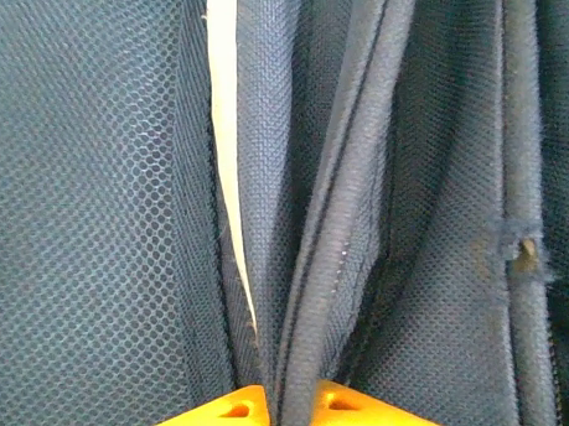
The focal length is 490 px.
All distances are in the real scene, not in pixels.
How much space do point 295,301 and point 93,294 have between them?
0.07 metres

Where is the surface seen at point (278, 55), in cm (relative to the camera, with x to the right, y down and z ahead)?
(-0.1, -3.1, 9.7)

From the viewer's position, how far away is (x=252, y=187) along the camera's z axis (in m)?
0.09

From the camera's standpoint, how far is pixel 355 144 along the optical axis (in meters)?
0.07

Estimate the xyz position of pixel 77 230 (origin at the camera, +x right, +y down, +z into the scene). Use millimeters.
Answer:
(-54, 5, 124)

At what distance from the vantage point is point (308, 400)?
71 millimetres

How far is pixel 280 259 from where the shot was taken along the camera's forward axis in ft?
0.28

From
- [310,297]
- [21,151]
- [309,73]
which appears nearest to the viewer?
[310,297]

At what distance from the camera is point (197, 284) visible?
0.381 feet

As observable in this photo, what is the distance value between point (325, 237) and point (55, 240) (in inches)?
3.28

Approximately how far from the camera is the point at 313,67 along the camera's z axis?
10.3cm

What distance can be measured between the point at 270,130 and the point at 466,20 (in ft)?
0.17

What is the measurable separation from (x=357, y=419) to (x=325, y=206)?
0.03 m

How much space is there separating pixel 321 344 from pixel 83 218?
0.08m

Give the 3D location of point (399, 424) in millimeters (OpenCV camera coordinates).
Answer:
(17, 32, 71)

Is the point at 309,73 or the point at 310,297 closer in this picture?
the point at 310,297

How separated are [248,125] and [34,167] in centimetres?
7.2

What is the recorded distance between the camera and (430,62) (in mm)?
109

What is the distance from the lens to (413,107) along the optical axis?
0.11 metres

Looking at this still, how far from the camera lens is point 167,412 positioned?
11.4 cm

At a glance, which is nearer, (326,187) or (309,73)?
(326,187)

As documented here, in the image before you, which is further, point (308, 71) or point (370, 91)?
point (308, 71)

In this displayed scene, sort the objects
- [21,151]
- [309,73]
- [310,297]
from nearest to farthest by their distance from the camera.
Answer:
[310,297] → [309,73] → [21,151]
